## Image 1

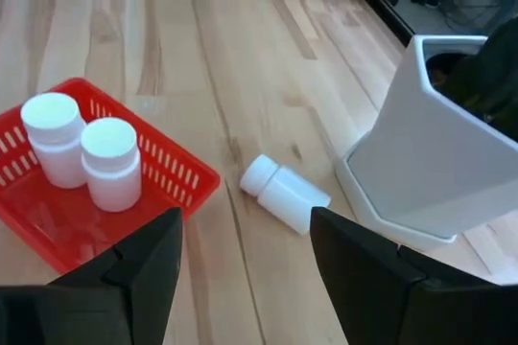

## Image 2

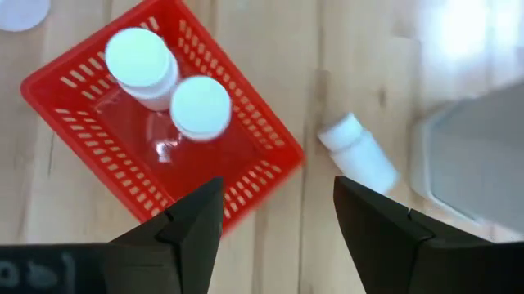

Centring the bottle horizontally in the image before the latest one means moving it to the right.
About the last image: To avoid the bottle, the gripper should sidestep right.
